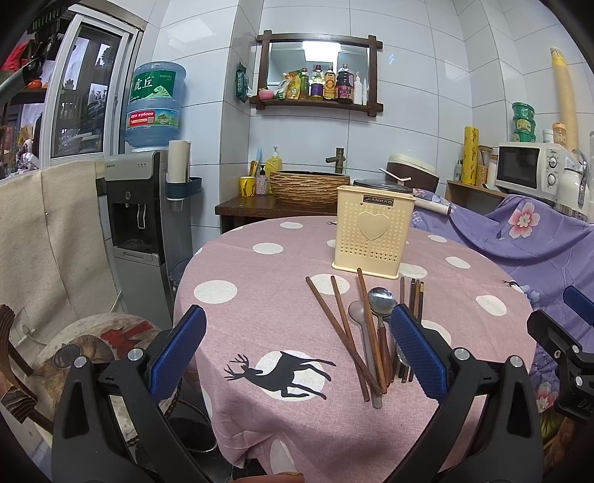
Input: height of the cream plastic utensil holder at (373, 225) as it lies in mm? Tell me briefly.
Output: I'd say 152 mm.
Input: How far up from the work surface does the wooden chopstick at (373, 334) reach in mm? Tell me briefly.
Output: It stands 18 mm high.
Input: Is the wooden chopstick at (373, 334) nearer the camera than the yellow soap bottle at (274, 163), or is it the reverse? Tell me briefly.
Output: The wooden chopstick, it seems.
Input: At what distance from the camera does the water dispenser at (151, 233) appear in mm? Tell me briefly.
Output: Approximately 797 mm.
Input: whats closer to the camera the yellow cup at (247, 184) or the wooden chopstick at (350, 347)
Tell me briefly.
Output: That's the wooden chopstick.
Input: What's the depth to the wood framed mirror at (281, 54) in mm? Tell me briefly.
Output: I'd say 1098 mm.
